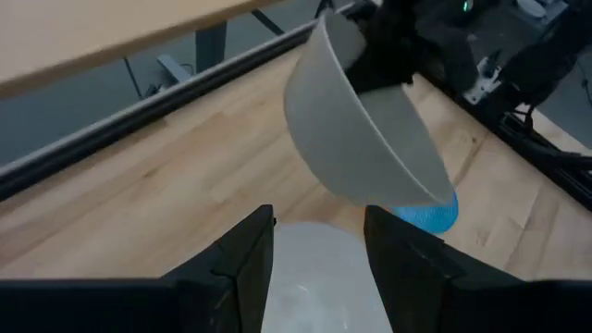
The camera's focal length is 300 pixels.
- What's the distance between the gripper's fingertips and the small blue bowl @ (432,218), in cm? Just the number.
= 39.6
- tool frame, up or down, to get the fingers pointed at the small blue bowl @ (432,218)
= down
